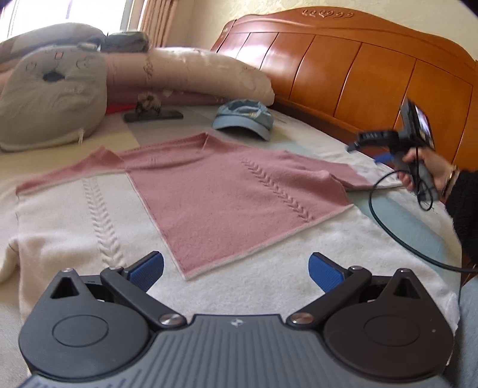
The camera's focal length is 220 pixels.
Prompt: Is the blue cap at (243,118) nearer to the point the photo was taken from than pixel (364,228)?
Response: No.

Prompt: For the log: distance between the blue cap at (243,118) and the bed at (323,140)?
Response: Close to 30.1 centimetres.

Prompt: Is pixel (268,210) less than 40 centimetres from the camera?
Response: Yes.

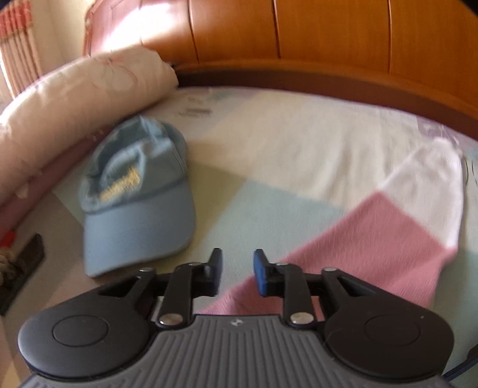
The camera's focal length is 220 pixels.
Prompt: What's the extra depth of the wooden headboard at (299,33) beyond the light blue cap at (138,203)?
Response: Roughly 15.0 centimetres farther from the camera.

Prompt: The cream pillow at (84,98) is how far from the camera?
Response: Somewhere near 34.9 centimetres.

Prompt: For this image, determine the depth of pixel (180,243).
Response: 21.1 centimetres, roughly.

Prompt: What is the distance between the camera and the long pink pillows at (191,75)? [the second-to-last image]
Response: It's about 65.3 centimetres away.

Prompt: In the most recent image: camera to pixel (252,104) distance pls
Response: Somewhere near 42.3 centimetres.

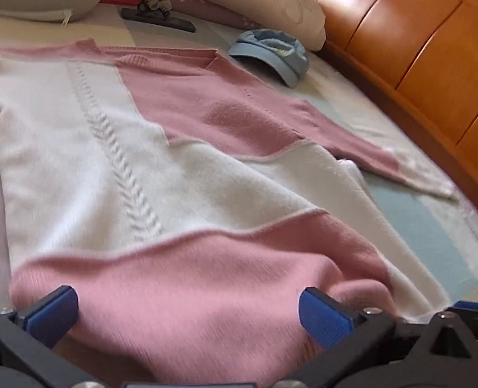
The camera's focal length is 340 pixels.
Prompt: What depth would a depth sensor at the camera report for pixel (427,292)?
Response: 30.9 centimetres.

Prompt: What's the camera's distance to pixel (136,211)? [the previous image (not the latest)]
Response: That's 21.5 centimetres.

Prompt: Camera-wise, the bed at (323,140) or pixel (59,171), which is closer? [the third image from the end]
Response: Closer: pixel (59,171)

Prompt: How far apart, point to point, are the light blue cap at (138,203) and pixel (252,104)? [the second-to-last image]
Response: 31.4 centimetres or so.

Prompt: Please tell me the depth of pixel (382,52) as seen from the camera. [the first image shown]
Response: Somewhere near 59.6 centimetres.

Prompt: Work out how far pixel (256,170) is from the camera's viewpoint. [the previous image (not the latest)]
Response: About 28.0 centimetres from the camera.

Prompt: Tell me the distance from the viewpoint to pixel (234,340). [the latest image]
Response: 15.3 centimetres.

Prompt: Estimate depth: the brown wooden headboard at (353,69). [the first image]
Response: That's 69.8 centimetres.

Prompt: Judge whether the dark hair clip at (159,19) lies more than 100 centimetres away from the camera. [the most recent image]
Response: No.

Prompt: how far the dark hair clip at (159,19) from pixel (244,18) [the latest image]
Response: The distance is about 32.1 centimetres.

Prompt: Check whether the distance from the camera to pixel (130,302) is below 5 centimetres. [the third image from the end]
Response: No.

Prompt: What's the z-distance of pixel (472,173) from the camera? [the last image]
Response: Around 69.9 centimetres.

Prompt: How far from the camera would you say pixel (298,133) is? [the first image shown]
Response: It's roughly 68.2 centimetres from the lens.

